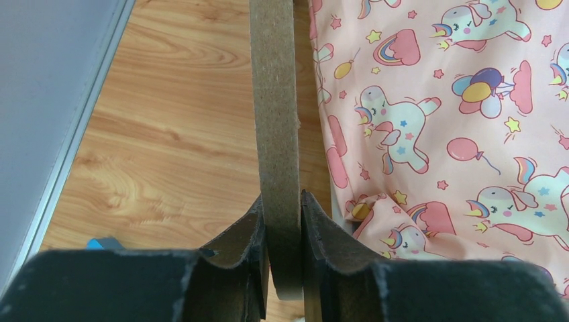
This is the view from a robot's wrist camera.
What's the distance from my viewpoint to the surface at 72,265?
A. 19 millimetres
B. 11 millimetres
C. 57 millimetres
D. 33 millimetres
D
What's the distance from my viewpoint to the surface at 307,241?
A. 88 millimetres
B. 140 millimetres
A
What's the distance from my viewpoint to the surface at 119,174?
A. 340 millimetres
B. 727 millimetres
A
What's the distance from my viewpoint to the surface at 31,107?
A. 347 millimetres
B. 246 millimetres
A
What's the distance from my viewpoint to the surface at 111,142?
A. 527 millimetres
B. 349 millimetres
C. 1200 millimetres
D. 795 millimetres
B
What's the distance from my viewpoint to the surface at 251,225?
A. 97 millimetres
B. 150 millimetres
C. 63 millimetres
A
